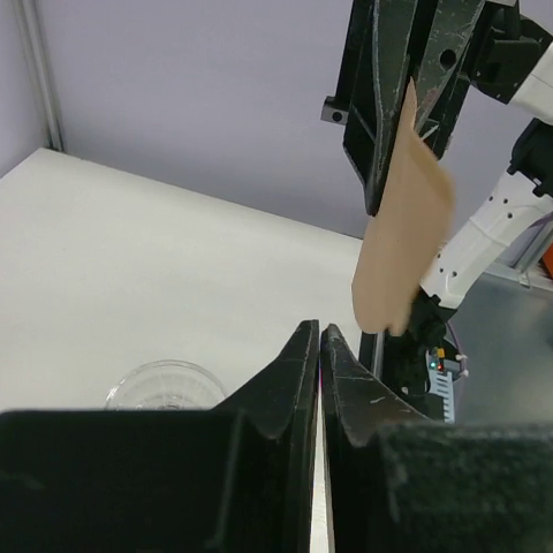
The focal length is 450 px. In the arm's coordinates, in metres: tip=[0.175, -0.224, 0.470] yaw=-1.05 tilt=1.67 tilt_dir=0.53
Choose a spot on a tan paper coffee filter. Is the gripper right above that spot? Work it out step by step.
Tan paper coffee filter: pixel (409, 227)
Where the gripper would land: below the image
Offset right in the image ≈ 0.024 m
Offset up in the image ≈ 0.020 m
Image right, in the arm's axes = (cos(yaw), sin(yaw)) = (cos(-1.05), sin(-1.05)) = (0.498, -0.867)
Image up, in the arm's axes = (-sin(yaw), cos(yaw)) = (0.867, 0.498)
Move = offset right * image right + offset up * image up = 0.024 * (0.498, -0.867) + 0.020 * (0.867, 0.498) = (0.029, -0.011) m
New position = tip + move = (0.175, -0.224) + (0.029, -0.011) = (0.204, -0.235) m
Length of the move = sqrt(0.029^2 + (-0.011)^2) = 0.031 m
Lined up (within 0.02 m)? 0.031 >= 0.02, so no
